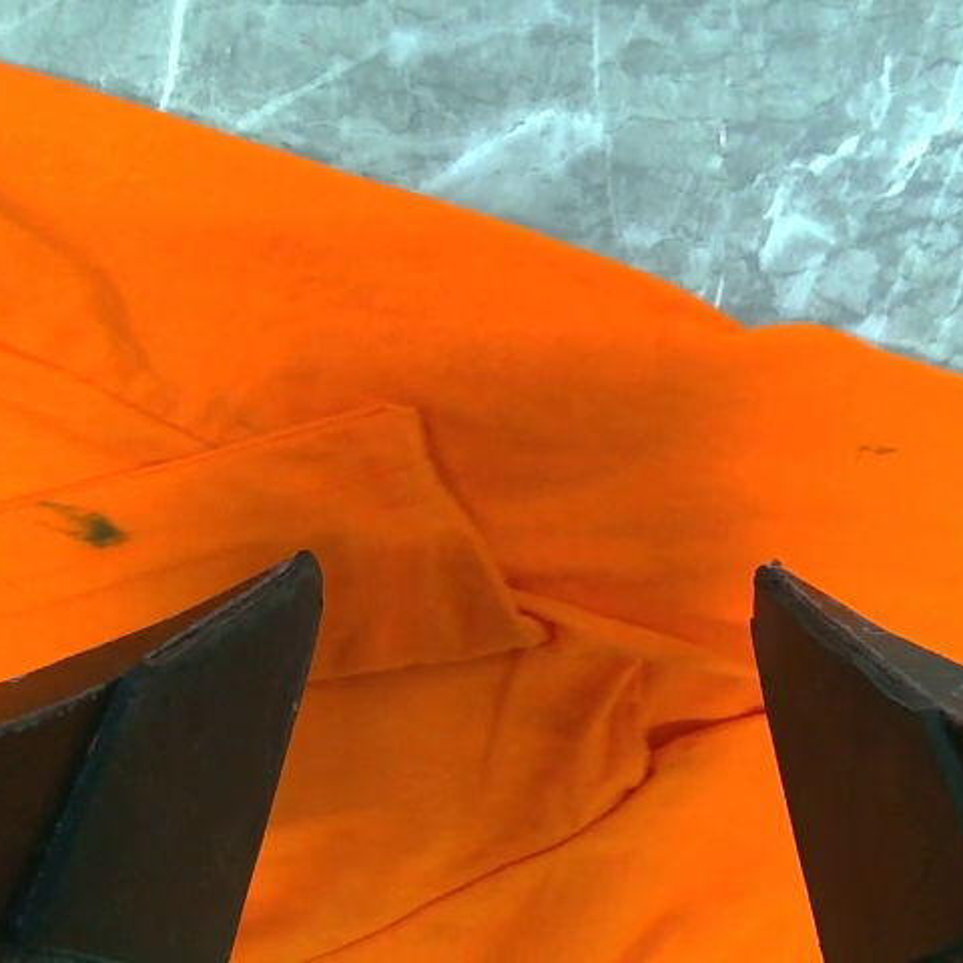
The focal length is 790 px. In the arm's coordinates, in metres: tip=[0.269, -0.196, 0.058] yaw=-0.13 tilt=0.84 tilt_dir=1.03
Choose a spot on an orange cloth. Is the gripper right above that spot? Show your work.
Orange cloth: pixel (217, 356)
Spot straight below the gripper: (466, 537)
Offset right in the picture ≈ -0.053 m
Offset up in the picture ≈ 0.042 m
Picture right, in the arm's axes = (cos(yaw), sin(yaw)) = (cos(-0.13), sin(-0.13)) = (0.992, -0.130)
Picture up, in the arm's axes = (-sin(yaw), cos(yaw)) = (0.130, 0.992)
Move = offset right · picture right + offset up · picture up = -0.053 · (0.992, -0.130) + 0.042 · (0.130, 0.992) = (-0.047, 0.049) m
New position = tip + move = (0.269, -0.196) + (-0.047, 0.049) = (0.222, -0.147) m
Distance to move = √((-0.047)² + 0.049²) = 0.068 m
Lined up (within 0.02 m)? 0.068 ≥ 0.02, so no
